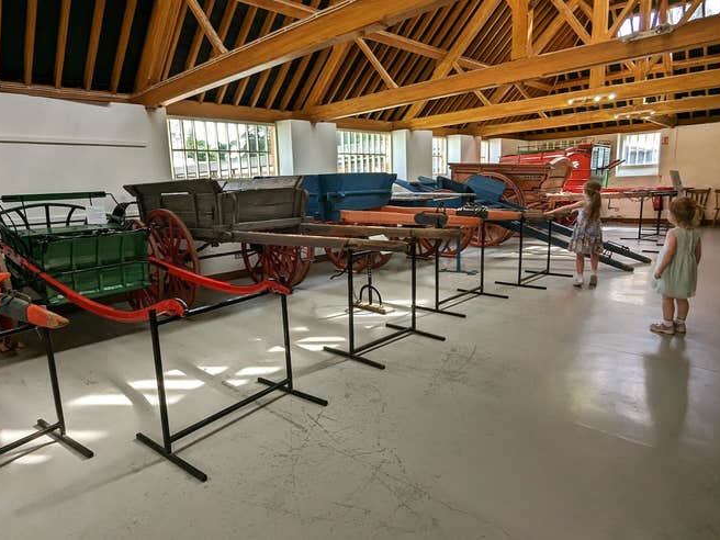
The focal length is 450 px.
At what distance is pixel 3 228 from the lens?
3.77 metres

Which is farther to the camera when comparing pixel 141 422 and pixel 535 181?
pixel 535 181

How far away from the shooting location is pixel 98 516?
6.08 ft

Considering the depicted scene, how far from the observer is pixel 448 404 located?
286 centimetres

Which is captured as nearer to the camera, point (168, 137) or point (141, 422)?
point (141, 422)

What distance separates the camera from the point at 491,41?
39.2ft

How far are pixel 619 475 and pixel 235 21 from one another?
24.6 ft

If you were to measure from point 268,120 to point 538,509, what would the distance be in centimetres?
785

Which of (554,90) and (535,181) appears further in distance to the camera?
(554,90)

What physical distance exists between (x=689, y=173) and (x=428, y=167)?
311 inches

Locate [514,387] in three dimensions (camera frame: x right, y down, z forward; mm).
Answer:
(1001, 777, 3098)

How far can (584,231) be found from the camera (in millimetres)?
5967

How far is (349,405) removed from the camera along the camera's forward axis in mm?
2849

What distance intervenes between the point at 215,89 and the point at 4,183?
3.71 metres

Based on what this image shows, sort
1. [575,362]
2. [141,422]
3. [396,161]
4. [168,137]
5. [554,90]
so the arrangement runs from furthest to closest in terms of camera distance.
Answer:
1. [554,90]
2. [396,161]
3. [168,137]
4. [575,362]
5. [141,422]

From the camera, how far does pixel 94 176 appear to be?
5.57 metres

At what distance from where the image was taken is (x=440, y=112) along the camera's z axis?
12676 millimetres

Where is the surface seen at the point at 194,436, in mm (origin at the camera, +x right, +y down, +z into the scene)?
(-943, 945, 2491)

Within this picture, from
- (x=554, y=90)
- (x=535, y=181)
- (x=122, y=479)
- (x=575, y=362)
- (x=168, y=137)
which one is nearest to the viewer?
(x=122, y=479)

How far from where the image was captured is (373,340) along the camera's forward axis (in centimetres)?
400

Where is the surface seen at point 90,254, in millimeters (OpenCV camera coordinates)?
(-2377, -141, 3772)

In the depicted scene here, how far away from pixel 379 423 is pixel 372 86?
8845 mm

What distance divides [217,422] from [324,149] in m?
7.34
